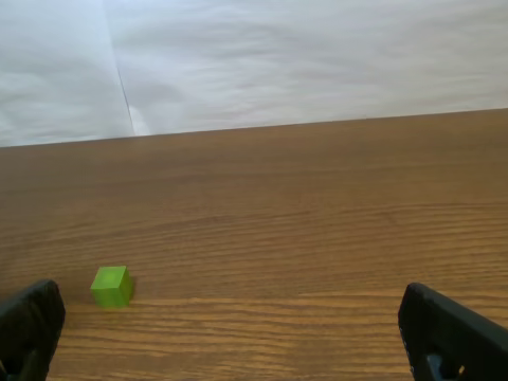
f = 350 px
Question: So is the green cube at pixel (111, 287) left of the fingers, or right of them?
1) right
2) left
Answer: 2)

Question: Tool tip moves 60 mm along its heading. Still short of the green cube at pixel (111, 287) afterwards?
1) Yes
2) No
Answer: 1)

